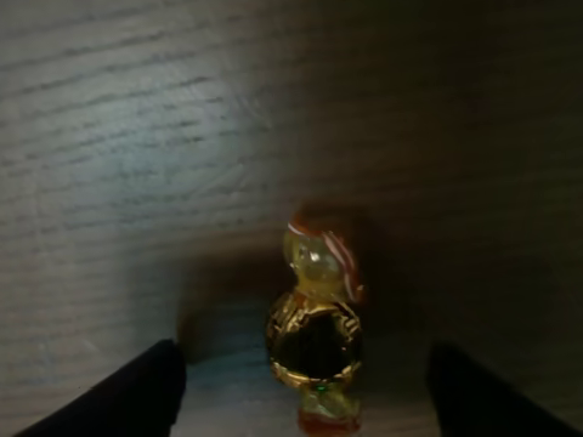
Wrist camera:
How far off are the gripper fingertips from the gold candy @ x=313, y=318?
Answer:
22 millimetres
